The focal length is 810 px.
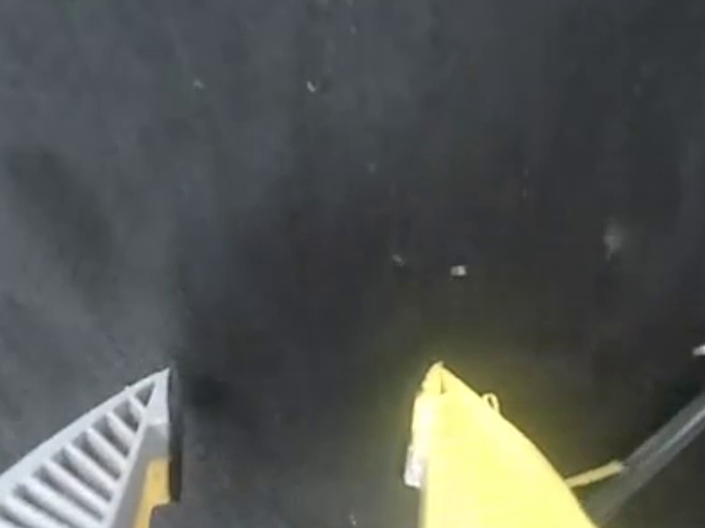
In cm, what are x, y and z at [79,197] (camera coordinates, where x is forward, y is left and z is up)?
(12.1, 4.2, 1.0)

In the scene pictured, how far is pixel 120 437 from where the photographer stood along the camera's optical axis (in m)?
0.107

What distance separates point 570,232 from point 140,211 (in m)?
0.066

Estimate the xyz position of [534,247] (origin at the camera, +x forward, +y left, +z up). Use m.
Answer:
(0.128, -0.027, 0.003)

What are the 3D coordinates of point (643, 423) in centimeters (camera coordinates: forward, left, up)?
(13.5, -4.6, -2.5)

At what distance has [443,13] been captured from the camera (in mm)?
120

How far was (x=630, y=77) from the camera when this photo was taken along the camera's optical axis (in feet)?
0.408

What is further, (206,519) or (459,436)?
(206,519)

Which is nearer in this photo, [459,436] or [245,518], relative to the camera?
[459,436]

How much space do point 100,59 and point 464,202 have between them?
0.058 m

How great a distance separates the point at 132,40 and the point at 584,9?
0.065 m

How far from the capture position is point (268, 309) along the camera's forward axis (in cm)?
12.7

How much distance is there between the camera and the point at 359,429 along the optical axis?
5.19 inches

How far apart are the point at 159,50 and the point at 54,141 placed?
0.83 inches

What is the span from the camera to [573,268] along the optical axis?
129 millimetres

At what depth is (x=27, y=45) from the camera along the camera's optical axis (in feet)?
0.381

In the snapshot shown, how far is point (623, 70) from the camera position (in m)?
0.124

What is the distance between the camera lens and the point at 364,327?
128mm

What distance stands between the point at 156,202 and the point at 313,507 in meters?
0.056
